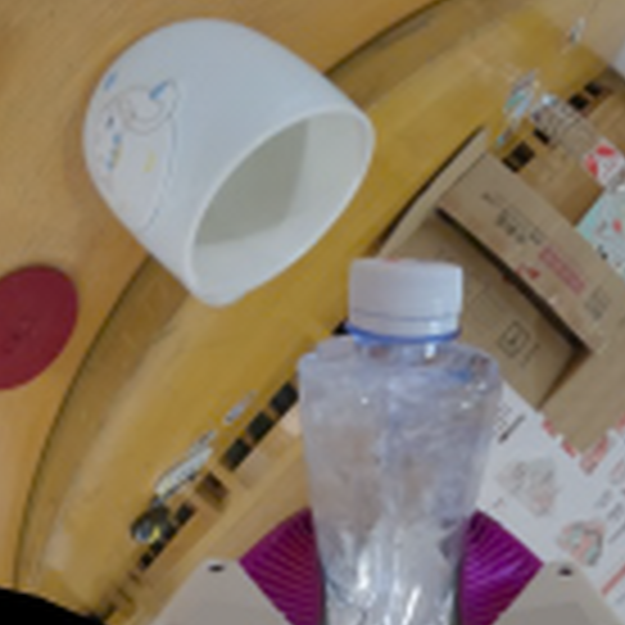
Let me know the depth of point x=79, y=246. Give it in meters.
0.182 m
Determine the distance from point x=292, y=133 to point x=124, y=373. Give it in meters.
0.181 m
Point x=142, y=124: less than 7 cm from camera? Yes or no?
No
